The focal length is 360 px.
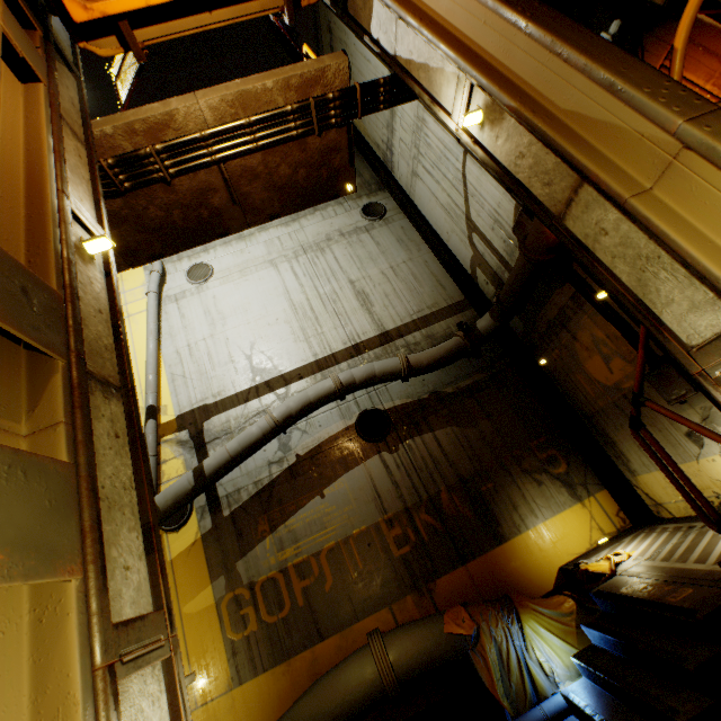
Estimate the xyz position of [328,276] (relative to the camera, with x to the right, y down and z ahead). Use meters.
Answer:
(-0.93, -2.43, 10.45)

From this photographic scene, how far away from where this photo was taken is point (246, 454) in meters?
7.10

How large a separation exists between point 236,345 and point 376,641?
281 inches

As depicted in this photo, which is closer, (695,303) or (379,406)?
(695,303)

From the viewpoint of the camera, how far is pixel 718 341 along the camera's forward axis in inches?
85.5

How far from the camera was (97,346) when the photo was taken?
2.37m

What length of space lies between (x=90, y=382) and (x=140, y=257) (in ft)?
14.6

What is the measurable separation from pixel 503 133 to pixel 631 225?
143 centimetres

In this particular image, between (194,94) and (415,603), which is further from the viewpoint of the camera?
(415,603)

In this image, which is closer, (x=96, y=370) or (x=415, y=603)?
(x=96, y=370)

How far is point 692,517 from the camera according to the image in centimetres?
593

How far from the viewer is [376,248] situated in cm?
1086

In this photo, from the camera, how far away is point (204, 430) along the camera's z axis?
8.51 m

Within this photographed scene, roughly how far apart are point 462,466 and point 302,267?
700cm

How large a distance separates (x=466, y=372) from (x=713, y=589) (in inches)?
224

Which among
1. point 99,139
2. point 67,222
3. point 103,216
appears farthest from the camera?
point 99,139

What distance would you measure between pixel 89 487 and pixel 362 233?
1058cm

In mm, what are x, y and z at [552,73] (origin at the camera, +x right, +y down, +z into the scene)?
(1309, -1954, 2457)

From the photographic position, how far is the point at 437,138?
8.56m

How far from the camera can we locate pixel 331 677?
5477 mm

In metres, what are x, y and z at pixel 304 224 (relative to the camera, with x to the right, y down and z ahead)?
(-1.77, -4.31, 11.45)

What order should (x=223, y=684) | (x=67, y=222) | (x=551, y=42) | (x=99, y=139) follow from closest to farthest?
(x=551, y=42)
(x=67, y=222)
(x=99, y=139)
(x=223, y=684)

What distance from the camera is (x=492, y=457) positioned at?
26.0 feet
